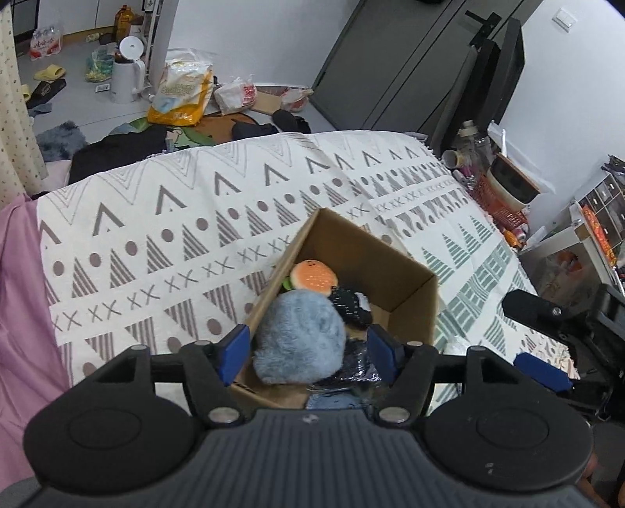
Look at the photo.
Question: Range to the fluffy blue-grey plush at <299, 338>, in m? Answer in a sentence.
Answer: From the viewpoint of this photo, the fluffy blue-grey plush at <299, 338> is 0.218m away.

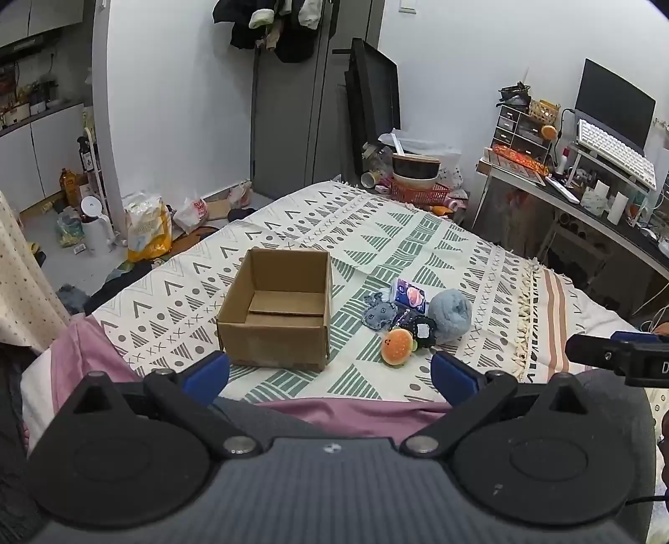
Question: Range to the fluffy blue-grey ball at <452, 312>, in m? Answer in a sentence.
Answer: From the viewpoint of this photo, the fluffy blue-grey ball at <452, 312> is 0.494m away.

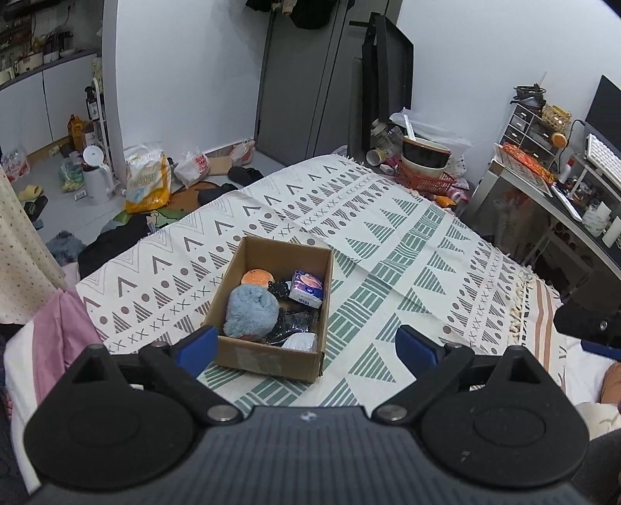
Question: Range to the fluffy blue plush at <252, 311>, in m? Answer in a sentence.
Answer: From the viewpoint of this photo, the fluffy blue plush at <252, 311> is 0.381m away.

